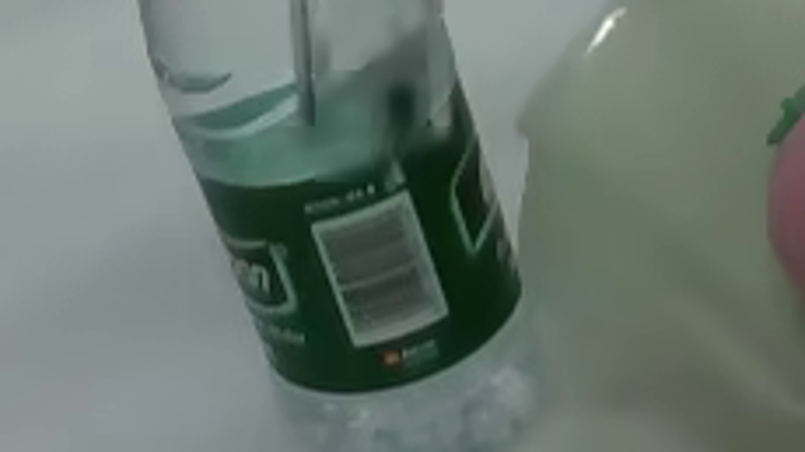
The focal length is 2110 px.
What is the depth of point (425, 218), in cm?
43.0
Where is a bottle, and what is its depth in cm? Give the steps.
Pixel: (365, 236)
Opposite edges: (171, 112), (441, 26)
Apparent size = √((441 − 171)² + (112 − 26)²) = 283 px
Actual size ≈ 5.8 cm
Distance = focal length × actual size ÷ apparent size = 2110 × 5.8 ÷ 283 = 43.2 cm
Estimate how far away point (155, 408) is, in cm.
51.8
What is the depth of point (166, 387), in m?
0.524
